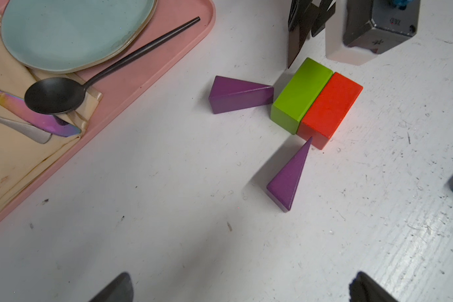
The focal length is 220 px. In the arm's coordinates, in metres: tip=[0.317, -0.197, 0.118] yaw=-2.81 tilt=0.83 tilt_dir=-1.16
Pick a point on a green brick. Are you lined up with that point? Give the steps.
Green brick: pixel (295, 99)
Where the gripper would land if lowered vertically: (251, 262)
Offset right in the picture: about 0.046 m
Offset up in the picture: about 0.130 m
Picture right, in the arm's axes = (cos(yaw), sin(yaw)) = (cos(-2.81), sin(-2.81)) = (-0.946, -0.326)
Picture up, in the arm's axes = (-sin(yaw), cos(yaw)) = (0.326, -0.946)
Move = offset right * picture right + offset up * picture up = 0.046 * (-0.946, -0.326) + 0.130 * (0.326, -0.946) = (-0.001, -0.138) m
New position = tip + move = (0.317, -0.197) + (-0.001, -0.138) = (0.316, -0.335) m
Distance to move = sqrt((-0.001)^2 + (-0.138)^2) = 0.138 m
Lined up (within 0.02 m)? 0.138 >= 0.02, so no
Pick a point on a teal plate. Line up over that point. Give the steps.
Teal plate: pixel (80, 9)
Where the gripper would land if lowered vertically: (251, 262)
Offset right in the picture: about -0.215 m
Offset up in the picture: about 0.284 m
Picture right, in the arm's axes = (cos(yaw), sin(yaw)) = (cos(-2.81), sin(-2.81)) = (-0.946, -0.326)
Picture up, in the arm's axes = (-sin(yaw), cos(yaw)) = (0.326, -0.946)
Move = offset right * picture right + offset up * picture up = -0.215 * (-0.946, -0.326) + 0.284 * (0.326, -0.946) = (0.296, -0.199) m
New position = tip + move = (0.317, -0.197) + (0.296, -0.199) = (0.613, -0.396) m
Distance to move = sqrt(0.296^2 + (-0.199)^2) = 0.357 m
Lined up to begin with (within 0.02 m)? 0.357 >= 0.02, so no
